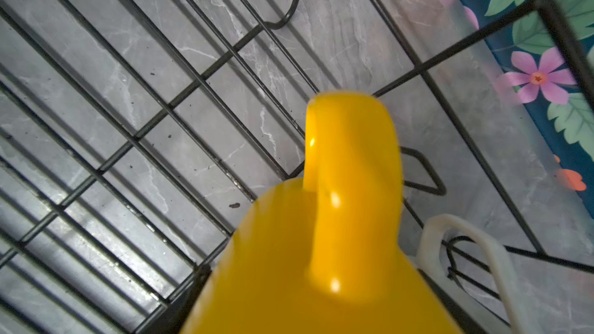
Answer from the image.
(1) The dish rack at (x=540, y=3): nearer than 6 in to the end effector's fingertips?
A. Yes
B. No
Solution: A
